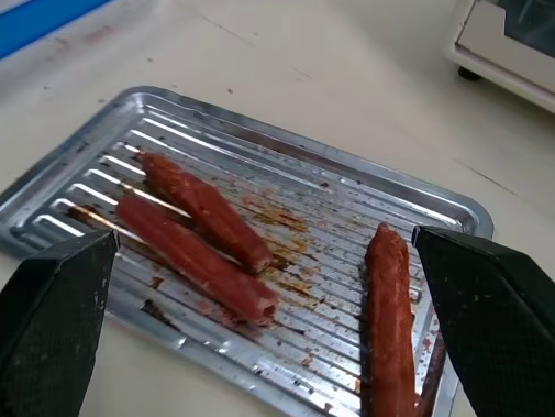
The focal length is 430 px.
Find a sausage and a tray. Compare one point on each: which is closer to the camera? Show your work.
Sausage: pixel (389, 335), depth ≈ 17.7 cm
Tray: pixel (101, 179), depth ≈ 25.5 cm
Compare the depths: 17.7 < 25.5
Answer: sausage
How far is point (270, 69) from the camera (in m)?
0.344
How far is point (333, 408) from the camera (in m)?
0.175
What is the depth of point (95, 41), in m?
0.360
